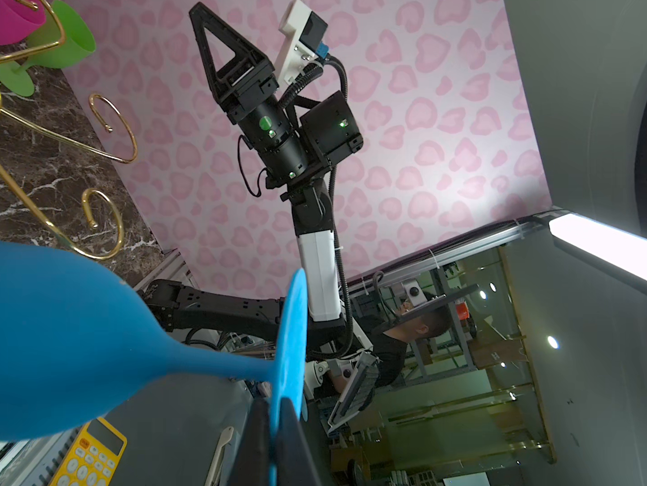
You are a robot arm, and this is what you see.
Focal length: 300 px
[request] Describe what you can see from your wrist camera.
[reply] The view is tilted, with a blue stemmed object close to the camera and a black and white robot arm beyond it, set against a pink backdrop with a heart pattern. On the left are curled gold-coloured metal wires, pink and green cups and a dark marbled surface, with a yellow calculator below. On the right, the room opens up to a bright ceiling light, a metal frame and glass panels.
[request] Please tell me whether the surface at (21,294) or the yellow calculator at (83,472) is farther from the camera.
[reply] The yellow calculator at (83,472)
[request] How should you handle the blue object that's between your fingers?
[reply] Keep a steady, gentle grip on its thin part and move slowly so that its wide, rounded part doesn't bump into the things nearby.
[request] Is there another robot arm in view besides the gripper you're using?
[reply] Yes, a black and white robot arm is visible in front of the patterned backdrop.
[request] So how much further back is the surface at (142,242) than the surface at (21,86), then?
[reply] 21 cm
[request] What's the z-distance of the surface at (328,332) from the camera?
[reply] 51 cm
